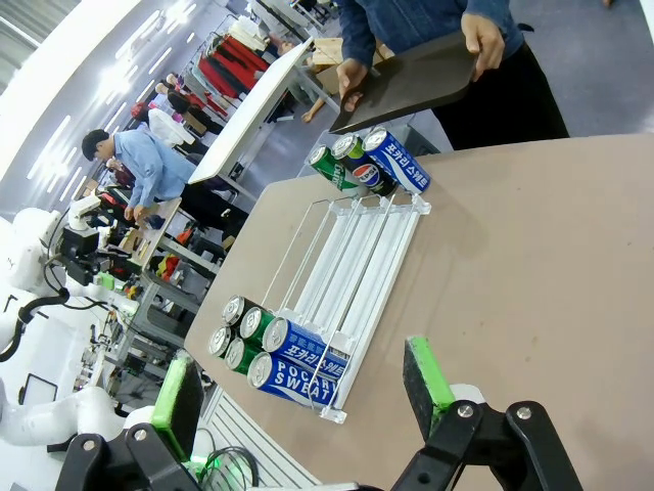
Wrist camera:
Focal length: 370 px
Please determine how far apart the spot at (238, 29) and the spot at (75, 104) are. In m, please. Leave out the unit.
2.112
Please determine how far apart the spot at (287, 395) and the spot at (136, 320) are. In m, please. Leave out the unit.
2.174
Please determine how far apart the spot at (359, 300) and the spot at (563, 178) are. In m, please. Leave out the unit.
0.371
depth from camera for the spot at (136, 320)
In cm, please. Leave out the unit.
226.3
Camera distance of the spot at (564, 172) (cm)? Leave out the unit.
44.1
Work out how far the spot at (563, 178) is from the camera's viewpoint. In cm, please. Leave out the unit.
43.8
